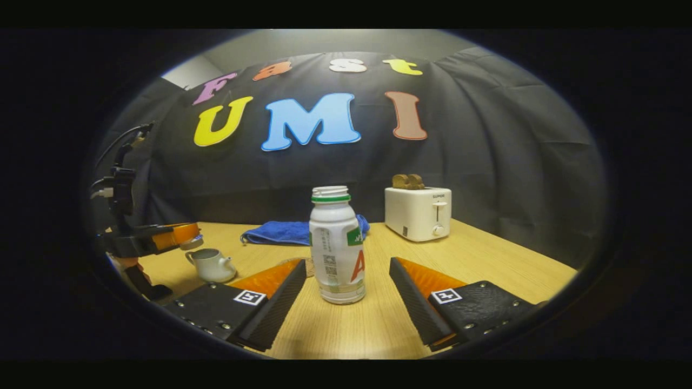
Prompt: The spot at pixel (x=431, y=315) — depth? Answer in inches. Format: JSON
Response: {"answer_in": 2.4}

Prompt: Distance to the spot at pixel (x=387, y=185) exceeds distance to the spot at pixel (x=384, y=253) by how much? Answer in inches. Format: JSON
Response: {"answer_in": 9.4}

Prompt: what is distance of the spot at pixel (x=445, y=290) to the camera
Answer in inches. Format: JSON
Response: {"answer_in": 3.0}

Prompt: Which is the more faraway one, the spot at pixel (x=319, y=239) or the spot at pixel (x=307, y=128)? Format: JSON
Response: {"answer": "spot at pixel (x=307, y=128)"}

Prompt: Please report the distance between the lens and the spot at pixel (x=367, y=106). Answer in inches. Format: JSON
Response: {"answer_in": 21.3}

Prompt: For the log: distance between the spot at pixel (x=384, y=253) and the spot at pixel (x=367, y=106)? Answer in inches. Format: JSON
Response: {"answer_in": 22.1}

